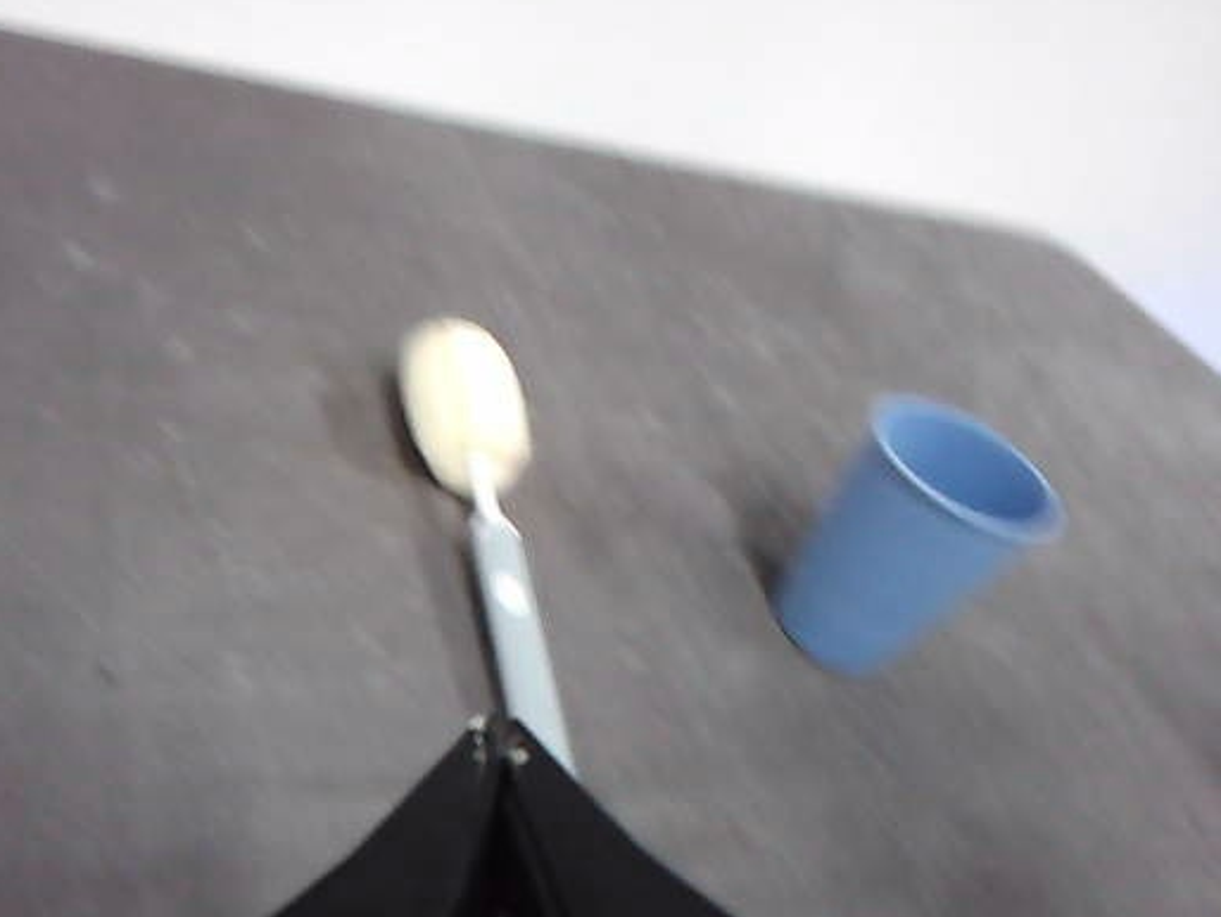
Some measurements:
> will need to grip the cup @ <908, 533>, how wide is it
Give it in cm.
about 7.1cm
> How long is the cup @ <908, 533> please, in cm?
about 12.4cm
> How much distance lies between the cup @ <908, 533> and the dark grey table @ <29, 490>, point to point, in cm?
about 34.1cm
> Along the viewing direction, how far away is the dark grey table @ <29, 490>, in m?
about 0.406m
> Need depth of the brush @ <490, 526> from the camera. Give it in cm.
about 45.3cm
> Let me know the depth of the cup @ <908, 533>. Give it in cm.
about 43.3cm
